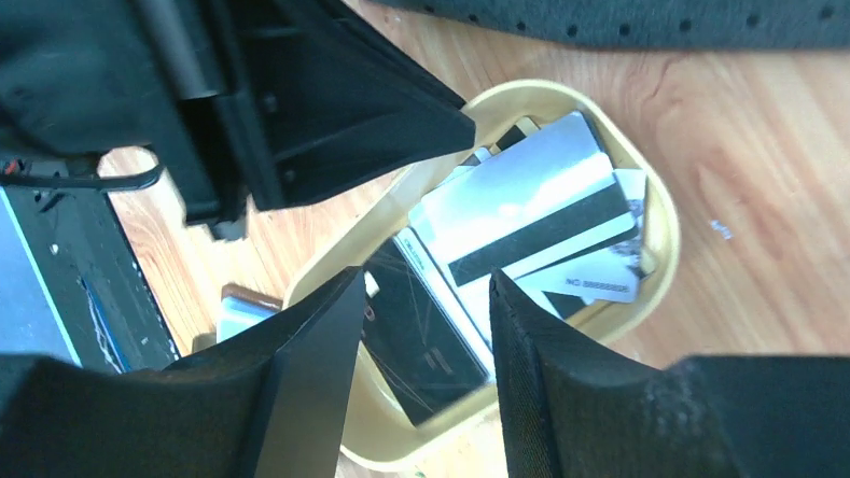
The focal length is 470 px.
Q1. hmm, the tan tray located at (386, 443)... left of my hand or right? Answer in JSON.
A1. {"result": "left"}

